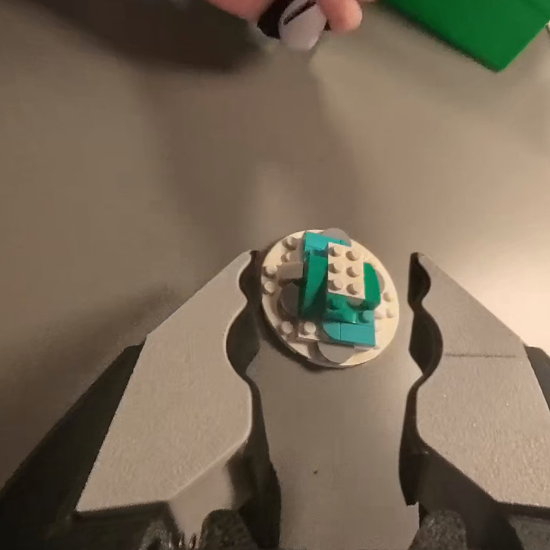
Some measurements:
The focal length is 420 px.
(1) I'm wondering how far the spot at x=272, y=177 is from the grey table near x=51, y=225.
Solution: 9.3 cm
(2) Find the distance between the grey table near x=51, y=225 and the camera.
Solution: 16.6 cm
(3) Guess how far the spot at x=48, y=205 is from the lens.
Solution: 16.9 cm
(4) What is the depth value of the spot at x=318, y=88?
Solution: 24.9 cm
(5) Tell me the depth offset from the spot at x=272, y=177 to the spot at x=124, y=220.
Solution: -3.2 cm
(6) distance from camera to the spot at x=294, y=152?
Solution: 21.8 cm
